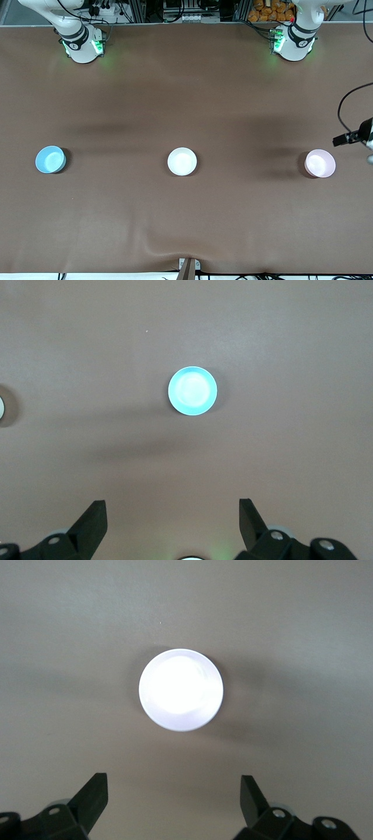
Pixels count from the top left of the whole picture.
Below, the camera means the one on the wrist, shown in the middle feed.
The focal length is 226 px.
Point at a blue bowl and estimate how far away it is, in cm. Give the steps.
Pixel: (192, 390)
Edges: (168, 390), (217, 390)
Size in pixels = 217 - 168 = 49 px
Actual size ~ 12.5 cm
Distance = focal length * actual size / size in pixels = 226 * 12.5 / 49 = 57.7 cm
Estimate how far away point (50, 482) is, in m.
0.66
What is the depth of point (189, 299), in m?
0.55
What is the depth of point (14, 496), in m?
0.67
